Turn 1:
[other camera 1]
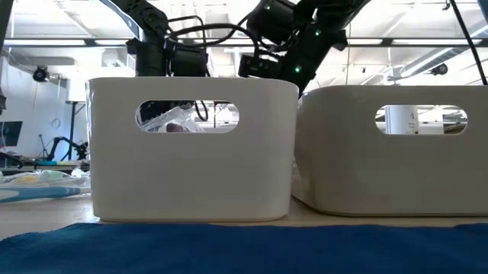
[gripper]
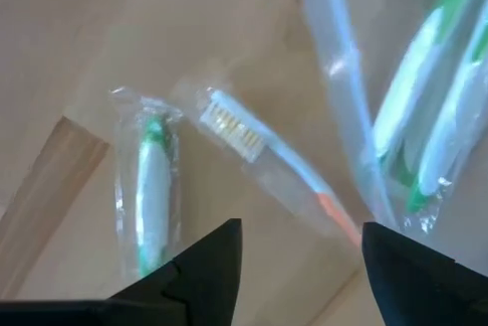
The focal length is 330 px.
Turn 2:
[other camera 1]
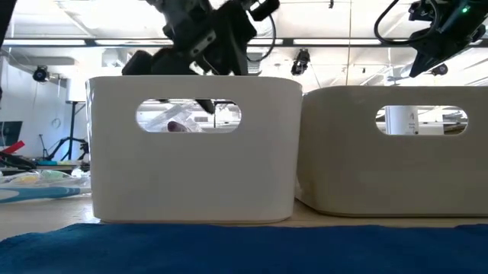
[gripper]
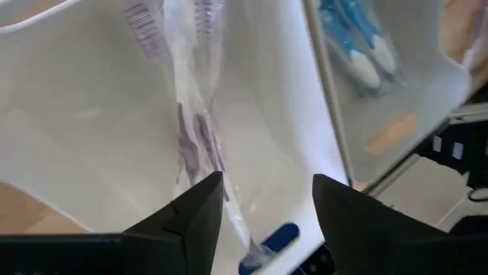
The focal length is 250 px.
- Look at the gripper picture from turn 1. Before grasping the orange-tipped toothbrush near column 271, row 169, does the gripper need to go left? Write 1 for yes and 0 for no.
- 1
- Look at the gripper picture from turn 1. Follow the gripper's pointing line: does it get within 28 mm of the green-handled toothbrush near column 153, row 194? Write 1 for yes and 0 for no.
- 0
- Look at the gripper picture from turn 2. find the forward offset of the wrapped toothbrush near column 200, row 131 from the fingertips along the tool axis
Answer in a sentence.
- The gripper's remaining advance to be level with the wrapped toothbrush near column 200, row 131 is 78 mm.
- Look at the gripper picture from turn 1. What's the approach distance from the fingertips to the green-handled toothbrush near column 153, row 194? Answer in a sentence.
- The axial distance from the jaws to the green-handled toothbrush near column 153, row 194 is 38 mm.
